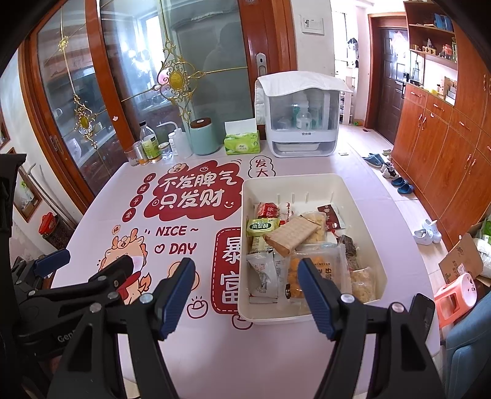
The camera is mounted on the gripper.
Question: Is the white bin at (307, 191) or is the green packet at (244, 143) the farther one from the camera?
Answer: My answer is the green packet.

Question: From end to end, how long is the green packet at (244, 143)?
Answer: About 13 cm.

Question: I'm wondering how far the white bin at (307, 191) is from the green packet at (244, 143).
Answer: About 33 cm, straight-line.

